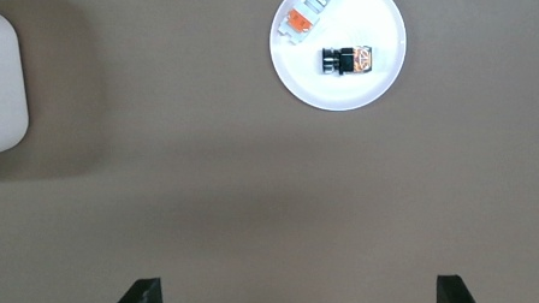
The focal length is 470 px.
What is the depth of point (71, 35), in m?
0.65
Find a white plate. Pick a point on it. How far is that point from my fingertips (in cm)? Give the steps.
Where the fingertips would meet: pixel (299, 285), depth ≈ 16.4 cm
White plate: pixel (339, 94), depth ≈ 64.8 cm
Forward = object depth − fingertip depth = 64.8 − 16.4 = 48.4 cm
Right of the fingertips ≈ 2.5 cm
Down from the fingertips ≈ -9.0 cm
Straight-line distance = √(forward² + right² + down²) = √(48.4² + 2.5² + (-9.0)²) = 49.3 cm
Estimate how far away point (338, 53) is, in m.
0.64
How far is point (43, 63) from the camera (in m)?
0.65
